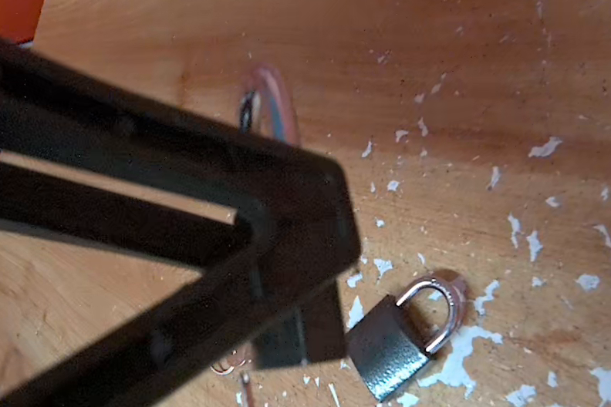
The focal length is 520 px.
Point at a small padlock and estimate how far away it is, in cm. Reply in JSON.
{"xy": [389, 353], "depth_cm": 21.1}
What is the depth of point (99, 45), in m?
0.47
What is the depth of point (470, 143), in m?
0.22
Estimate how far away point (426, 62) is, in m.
0.24
